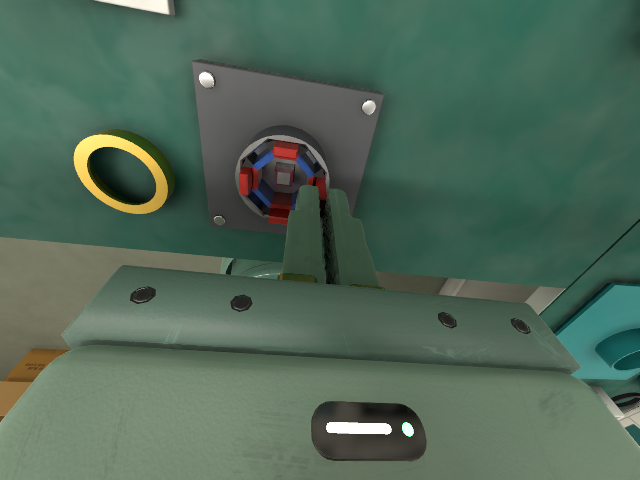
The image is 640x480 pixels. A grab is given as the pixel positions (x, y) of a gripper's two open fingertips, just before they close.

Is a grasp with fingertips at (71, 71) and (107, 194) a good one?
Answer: No

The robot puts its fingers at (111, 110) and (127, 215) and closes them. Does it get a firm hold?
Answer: Yes

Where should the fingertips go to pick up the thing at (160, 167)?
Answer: [[74, 119], [175, 213]]

